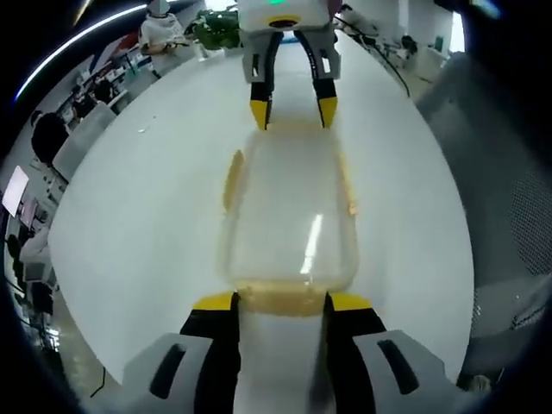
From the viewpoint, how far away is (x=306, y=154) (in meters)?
0.194

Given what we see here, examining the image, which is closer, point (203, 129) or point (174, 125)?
point (203, 129)

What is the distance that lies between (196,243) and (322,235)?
0.115 meters

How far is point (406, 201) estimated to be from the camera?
150mm

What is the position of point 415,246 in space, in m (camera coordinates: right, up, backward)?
(0.119, -0.034, -0.128)

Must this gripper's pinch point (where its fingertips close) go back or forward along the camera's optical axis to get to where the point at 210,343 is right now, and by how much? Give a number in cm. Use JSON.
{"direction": "back", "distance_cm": 7.1}

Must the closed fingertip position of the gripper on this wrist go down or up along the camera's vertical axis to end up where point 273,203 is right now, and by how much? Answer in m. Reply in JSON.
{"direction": "up", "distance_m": 0.054}

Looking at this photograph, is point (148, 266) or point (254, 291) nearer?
point (254, 291)

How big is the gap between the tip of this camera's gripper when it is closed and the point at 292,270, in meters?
0.016

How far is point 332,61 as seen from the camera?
139 millimetres

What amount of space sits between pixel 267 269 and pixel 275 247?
19mm

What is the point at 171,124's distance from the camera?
29.6 centimetres

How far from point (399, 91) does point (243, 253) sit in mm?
415

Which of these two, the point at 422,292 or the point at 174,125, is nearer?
the point at 422,292

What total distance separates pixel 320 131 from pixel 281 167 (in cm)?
7.6

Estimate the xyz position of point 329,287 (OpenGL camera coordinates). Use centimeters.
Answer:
(3.6, -6.0, -12.5)

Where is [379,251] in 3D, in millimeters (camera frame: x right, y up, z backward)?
(80, -36, -133)

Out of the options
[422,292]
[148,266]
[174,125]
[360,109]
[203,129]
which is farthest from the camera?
[174,125]

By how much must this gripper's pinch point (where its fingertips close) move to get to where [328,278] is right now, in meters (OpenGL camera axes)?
(0.038, -0.003, -0.005)

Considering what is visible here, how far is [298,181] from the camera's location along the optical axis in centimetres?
17.7

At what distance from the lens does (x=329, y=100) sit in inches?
6.67

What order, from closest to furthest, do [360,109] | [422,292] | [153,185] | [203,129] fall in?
[422,292] < [153,185] < [360,109] < [203,129]

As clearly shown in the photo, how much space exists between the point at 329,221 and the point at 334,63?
162 millimetres

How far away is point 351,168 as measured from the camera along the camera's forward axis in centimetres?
17.8

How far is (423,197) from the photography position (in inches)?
5.85

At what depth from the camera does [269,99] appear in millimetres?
182

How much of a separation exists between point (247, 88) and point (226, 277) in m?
0.354
